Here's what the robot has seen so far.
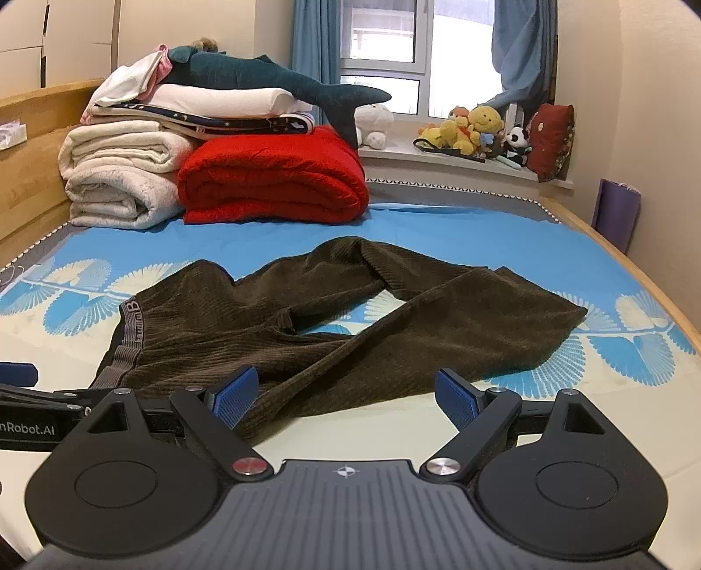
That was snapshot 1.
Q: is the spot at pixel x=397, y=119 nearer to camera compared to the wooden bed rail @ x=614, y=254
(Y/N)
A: N
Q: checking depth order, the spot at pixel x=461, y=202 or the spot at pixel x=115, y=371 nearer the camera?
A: spot at pixel x=115, y=371
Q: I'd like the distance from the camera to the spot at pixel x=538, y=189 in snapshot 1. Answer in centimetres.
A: 131.3
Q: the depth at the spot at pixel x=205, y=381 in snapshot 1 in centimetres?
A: 37.8
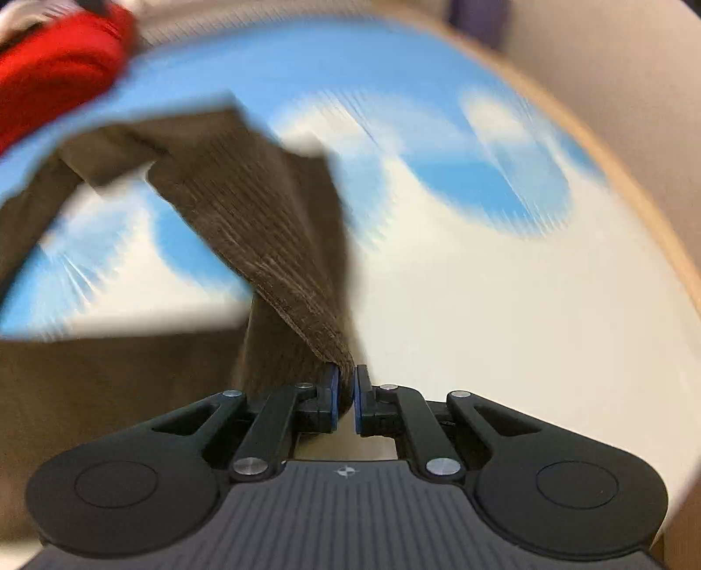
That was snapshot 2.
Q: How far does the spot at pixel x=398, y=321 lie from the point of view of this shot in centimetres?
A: 25.1
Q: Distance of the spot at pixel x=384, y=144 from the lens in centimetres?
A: 38.2
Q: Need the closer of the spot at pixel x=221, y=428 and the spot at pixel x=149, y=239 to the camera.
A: spot at pixel x=221, y=428
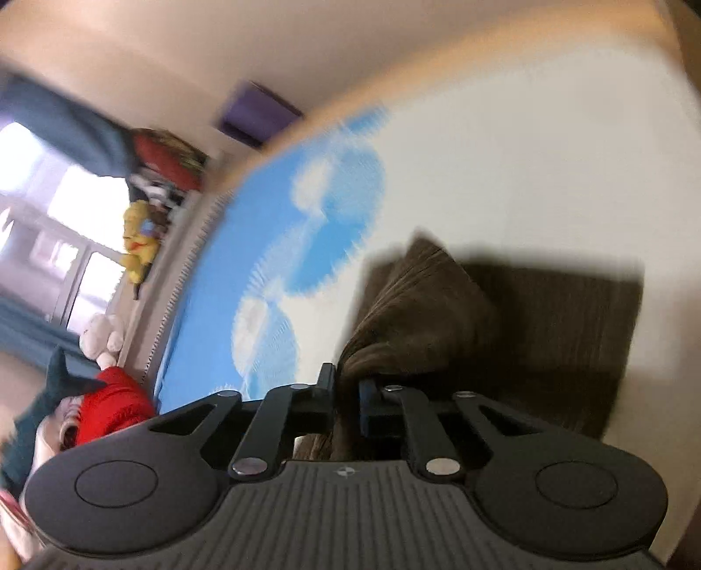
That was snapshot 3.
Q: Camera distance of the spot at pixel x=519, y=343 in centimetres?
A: 17.2
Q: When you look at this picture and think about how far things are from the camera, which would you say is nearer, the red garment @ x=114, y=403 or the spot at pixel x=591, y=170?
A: spot at pixel x=591, y=170
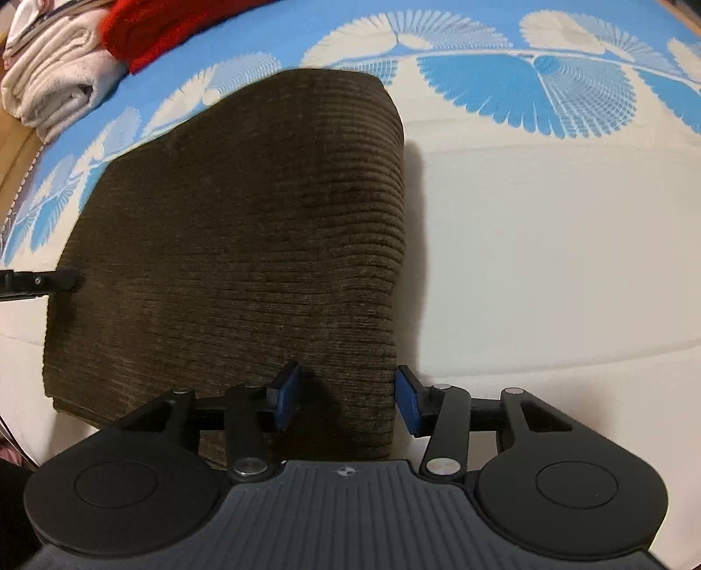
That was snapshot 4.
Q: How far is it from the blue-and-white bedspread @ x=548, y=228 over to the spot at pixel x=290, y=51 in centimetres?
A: 47.3
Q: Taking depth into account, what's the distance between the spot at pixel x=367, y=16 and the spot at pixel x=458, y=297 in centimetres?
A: 52.1
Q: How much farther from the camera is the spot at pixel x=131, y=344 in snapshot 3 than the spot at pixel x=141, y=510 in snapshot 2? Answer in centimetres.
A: 112.3
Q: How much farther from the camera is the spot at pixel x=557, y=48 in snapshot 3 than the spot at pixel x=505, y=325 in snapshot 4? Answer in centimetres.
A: 4.3
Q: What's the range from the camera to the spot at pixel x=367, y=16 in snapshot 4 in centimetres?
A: 41.7
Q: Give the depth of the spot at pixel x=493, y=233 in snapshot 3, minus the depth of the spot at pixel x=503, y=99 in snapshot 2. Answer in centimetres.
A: -24.2
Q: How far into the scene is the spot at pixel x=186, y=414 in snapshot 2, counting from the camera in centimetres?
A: 7.5
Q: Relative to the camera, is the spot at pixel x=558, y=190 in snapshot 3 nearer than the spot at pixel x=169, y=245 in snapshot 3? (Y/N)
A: Y
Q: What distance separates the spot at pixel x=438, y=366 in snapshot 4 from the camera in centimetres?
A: 20.4
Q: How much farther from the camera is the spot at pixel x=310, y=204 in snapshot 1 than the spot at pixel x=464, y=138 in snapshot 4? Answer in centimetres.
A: 65.8
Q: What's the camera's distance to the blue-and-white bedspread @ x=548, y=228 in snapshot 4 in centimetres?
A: 21.8
